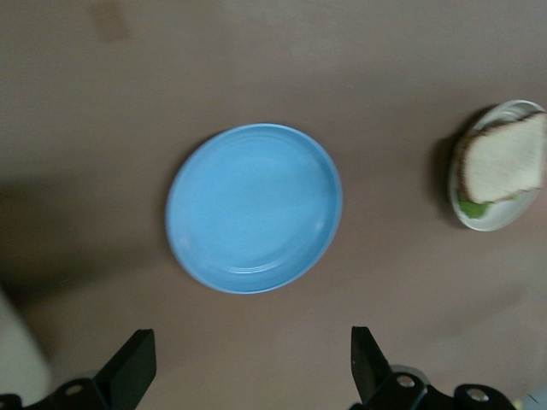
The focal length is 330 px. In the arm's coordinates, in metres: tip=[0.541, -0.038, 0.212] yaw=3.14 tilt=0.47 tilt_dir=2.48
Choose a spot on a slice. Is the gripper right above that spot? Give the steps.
Slice: at (502, 157)
Going straight down, the gripper lands at: (191, 202)
Gap right in the picture ≈ 0.406 m
Gap up in the picture ≈ 0.016 m
Picture right, in the arm's axes = (cos(yaw), sin(yaw)) = (cos(3.14), sin(3.14)) = (-1.000, 0.002)
Picture up, in the arm's axes = (-sin(yaw), cos(yaw)) = (-0.002, -1.000)
Move = gap right * picture right + gap up * picture up = 0.406 * (-1.000, 0.002) + 0.016 * (-0.002, -1.000) = (-0.406, -0.015) m
New position = tip + move = (0.541, -0.038) + (-0.406, -0.015) = (0.135, -0.053) m
Distance to move = sqrt((-0.406)^2 + (-0.015)^2) = 0.406 m
Lined up (within 0.02 m)? 0.406 >= 0.02, so no
